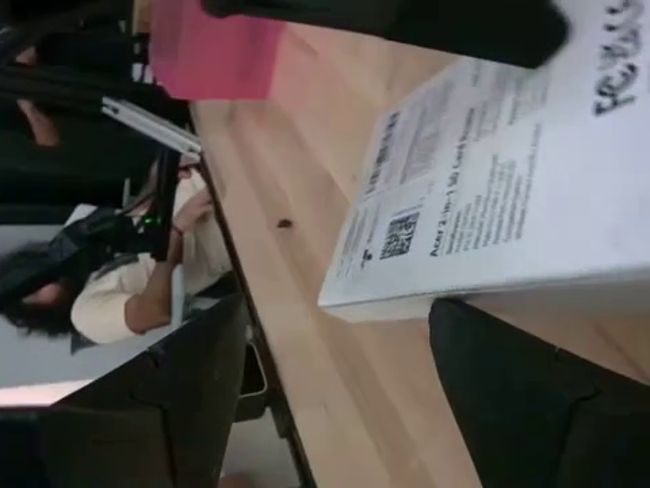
(1) Compute the depth of the spot at <615, 380> in camera coordinates. Tell me briefly.
Solution: The camera is 6.7 centimeters from the spot at <615, 380>.
(2) nearer the camera? the spot at <257, 340> or the spot at <387, 140>
Tell me briefly.
Solution: The spot at <387, 140>.
(3) Estimate depth: the spot at <352, 166>. Tell me briefly.
Solution: Its depth is about 22.1 centimeters.
(4) How far off is the spot at <494, 308> from the spot at <615, 380>? Tell me briefly.
Solution: Looks like 4.0 centimeters.
(5) Give the depth of the spot at <262, 136> relative to the camera. Tell me briefly.
Solution: Its depth is about 33.9 centimeters.
(6) what depth is the spot at <494, 308> at
Tell me briefly.
Solution: It's 10.7 centimeters away.
(7) Estimate depth: the spot at <146, 377>. Tell me briefly.
Solution: Around 6.4 centimeters.
